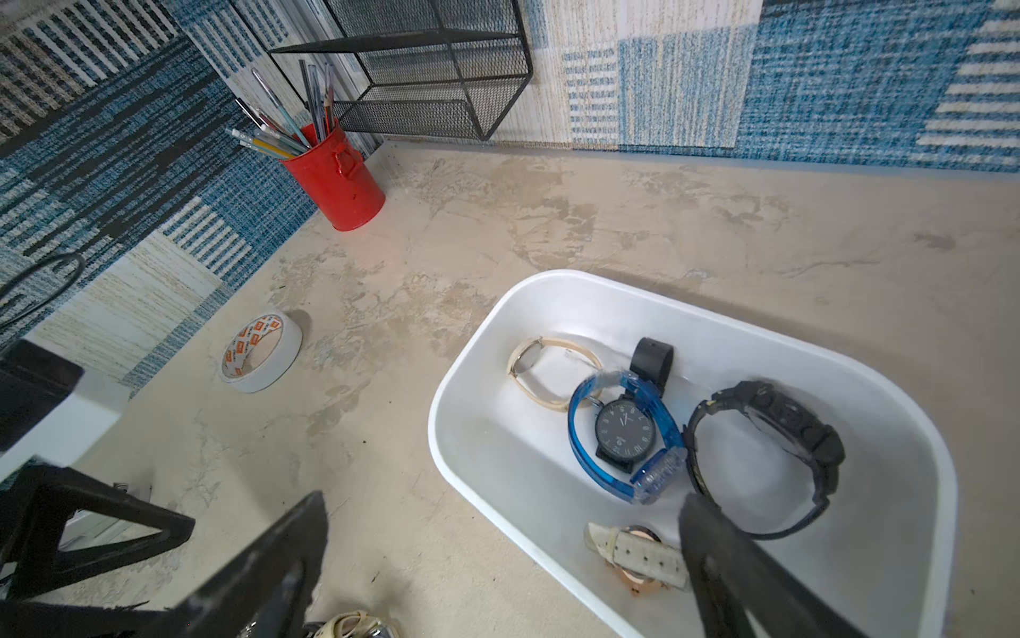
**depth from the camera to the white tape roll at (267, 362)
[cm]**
Approx. 39.6 cm

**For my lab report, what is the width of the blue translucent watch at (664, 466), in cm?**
Approx. 6.6 cm

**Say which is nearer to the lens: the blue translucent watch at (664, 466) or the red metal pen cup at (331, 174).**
The blue translucent watch

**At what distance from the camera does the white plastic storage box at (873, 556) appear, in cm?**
Approx. 17.1 cm

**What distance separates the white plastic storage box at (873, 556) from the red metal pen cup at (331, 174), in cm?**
Approx. 58.7 cm

